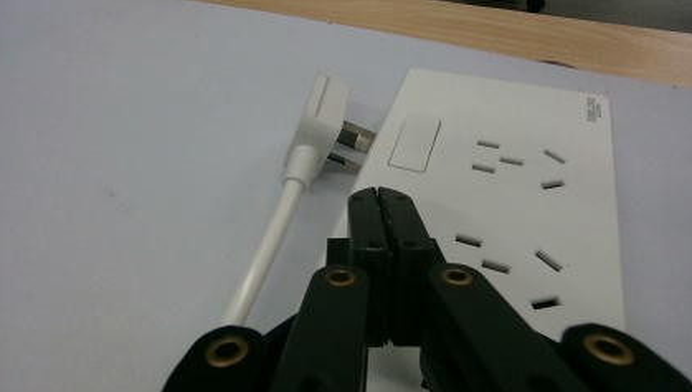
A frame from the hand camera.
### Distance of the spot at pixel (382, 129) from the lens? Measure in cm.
about 14.5 cm

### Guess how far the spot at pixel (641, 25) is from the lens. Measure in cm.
about 132.9 cm

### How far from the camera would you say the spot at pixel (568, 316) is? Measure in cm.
about 9.6 cm

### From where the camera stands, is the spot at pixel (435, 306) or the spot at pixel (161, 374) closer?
the spot at pixel (435, 306)

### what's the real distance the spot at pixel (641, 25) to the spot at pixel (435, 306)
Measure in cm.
about 179.0 cm

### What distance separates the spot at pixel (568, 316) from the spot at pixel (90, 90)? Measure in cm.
about 27.6 cm

